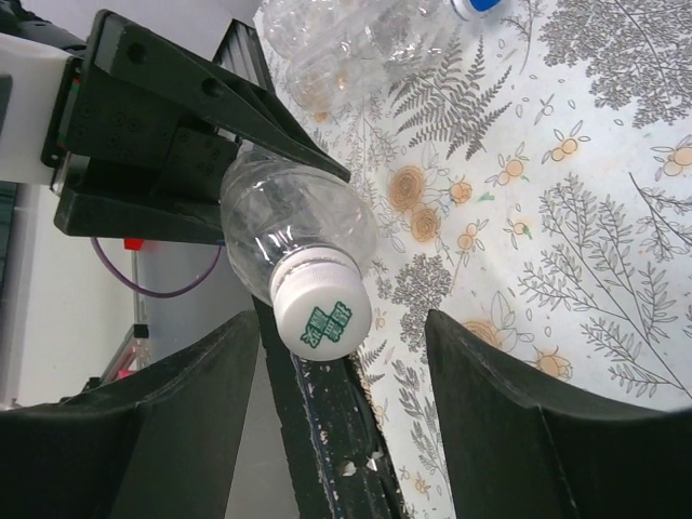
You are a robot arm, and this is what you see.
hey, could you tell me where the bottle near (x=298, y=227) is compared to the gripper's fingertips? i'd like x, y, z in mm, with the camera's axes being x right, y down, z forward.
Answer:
(-16, -32, 5)
